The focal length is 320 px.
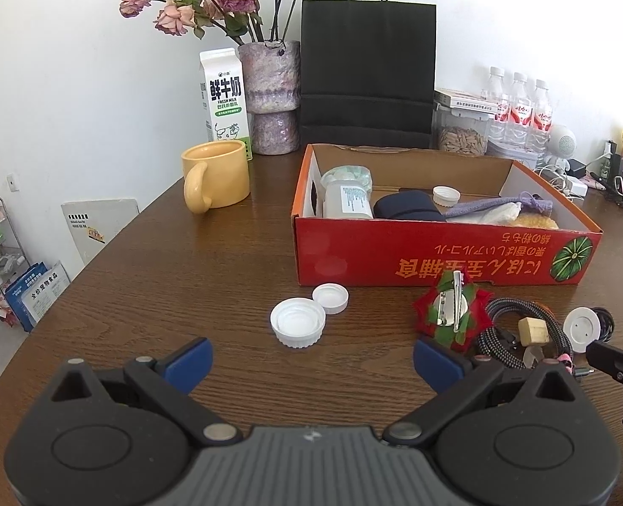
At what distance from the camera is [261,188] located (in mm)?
490

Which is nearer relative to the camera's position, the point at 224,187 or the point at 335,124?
the point at 224,187

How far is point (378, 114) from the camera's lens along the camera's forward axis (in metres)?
0.56

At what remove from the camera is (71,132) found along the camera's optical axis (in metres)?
0.78

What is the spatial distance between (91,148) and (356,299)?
99.6 cm

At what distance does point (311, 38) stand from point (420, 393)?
1.940 ft

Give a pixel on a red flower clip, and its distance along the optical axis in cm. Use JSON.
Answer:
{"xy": [451, 314], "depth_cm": 20.9}

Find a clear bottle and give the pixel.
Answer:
(347, 198)

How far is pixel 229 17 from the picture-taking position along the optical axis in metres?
0.47

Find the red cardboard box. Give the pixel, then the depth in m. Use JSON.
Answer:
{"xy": [442, 259], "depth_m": 0.259}

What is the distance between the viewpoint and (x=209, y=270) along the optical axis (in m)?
0.32

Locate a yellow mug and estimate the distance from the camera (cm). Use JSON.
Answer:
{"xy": [216, 181], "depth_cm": 41.0}

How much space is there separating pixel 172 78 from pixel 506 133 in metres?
0.81

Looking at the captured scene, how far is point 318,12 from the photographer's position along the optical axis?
468mm

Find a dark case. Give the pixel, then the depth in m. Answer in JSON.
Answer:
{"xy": [408, 206], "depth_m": 0.344}

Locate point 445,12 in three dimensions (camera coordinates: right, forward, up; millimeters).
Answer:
(289, 490, 527)

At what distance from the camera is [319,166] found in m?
0.45

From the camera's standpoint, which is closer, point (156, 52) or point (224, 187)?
point (224, 187)

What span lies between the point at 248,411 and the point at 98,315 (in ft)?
0.62

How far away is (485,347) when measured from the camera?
19.7 centimetres

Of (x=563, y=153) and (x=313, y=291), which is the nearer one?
(x=313, y=291)

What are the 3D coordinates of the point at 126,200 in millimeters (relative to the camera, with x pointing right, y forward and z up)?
(-597, 887, 173)

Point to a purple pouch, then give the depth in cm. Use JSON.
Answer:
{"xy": [484, 204], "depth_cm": 32.1}
